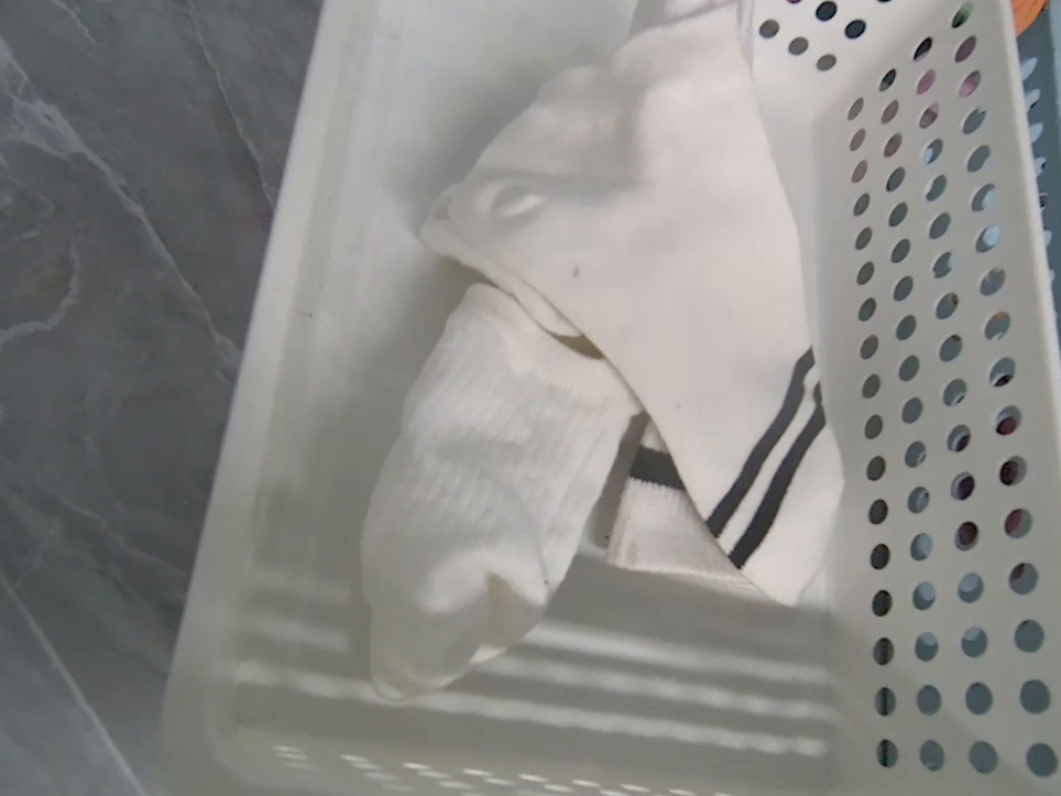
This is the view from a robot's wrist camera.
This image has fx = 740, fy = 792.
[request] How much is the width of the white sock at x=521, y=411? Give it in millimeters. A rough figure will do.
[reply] 54
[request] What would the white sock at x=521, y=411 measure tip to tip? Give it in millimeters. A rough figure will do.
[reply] 96
